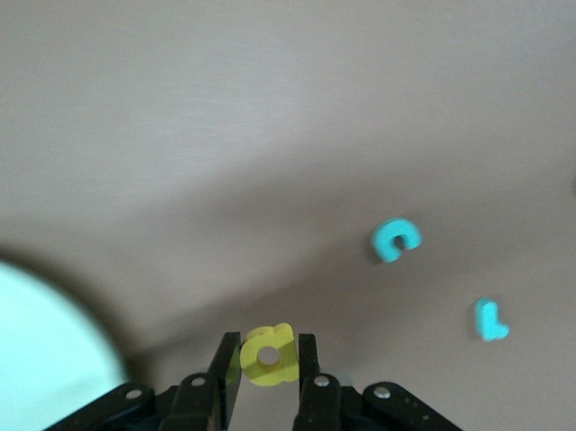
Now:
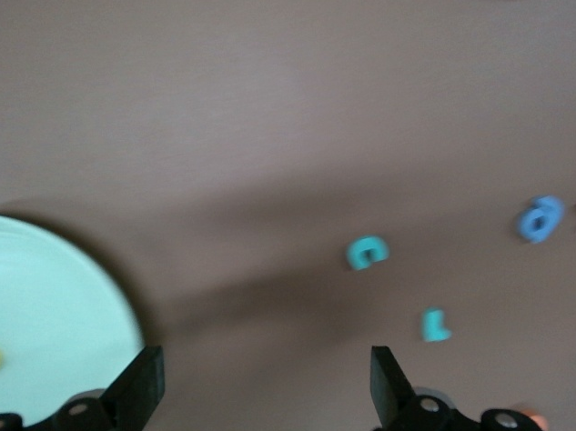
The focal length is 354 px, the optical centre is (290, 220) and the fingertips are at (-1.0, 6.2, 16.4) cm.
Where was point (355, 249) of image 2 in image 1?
[381, 236]
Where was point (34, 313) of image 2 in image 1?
out of view
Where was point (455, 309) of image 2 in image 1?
[511, 299]
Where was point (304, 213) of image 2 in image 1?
[313, 198]
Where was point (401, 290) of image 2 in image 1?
[443, 281]
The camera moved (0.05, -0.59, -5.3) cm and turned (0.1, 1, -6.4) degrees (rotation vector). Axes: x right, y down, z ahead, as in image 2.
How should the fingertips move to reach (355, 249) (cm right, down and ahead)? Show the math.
In image 1: (381, 236)
Lens distortion: small
Without the rotation = (381, 236) rotated by (-0.1, -1, 6.4) degrees = (372, 246)
Disparity in x = 372 - 355 = 17 px
Pixels from centre = 372 - 290 = 82 px
Depth = (focal length × move right - pixels from centre × move ahead) / disparity = (354 × 0.05 - 82 × (-5.3)) / 17 = (17.7 - (-434.6)) / 17 = 452.3 / 17 = 26.6 cm
Right of the camera = (x - centre x) × depth / focal length = (355 - 290) × 26.6 / 354 = 4.9 cm
Down from the camera = (y - centre y) × depth / focal length = (249 - 220) × 26.6 / 354 = 2.2 cm
From the fingertips = (right, down, depth) - fingertips = (4.9, 2.2, 26.6) - (-1.0, 6.2, 16.4) = (5.9, -4.0, 10.2) cm
Between the fingers? no
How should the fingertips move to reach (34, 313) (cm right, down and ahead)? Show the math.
In image 1: out of view, so can't triangulate
Estimated depth ≈ 24.4 cm
Right of the camera ≈ -17.9 cm
Down from the camera ≈ 6.5 cm
From the fingertips = (right, down, depth) - fingertips = (-17.9, 6.5, 24.4) - (-1.0, 6.2, 16.4) = (-16.9, 0.3, 8.0) cm
Between the fingers? no
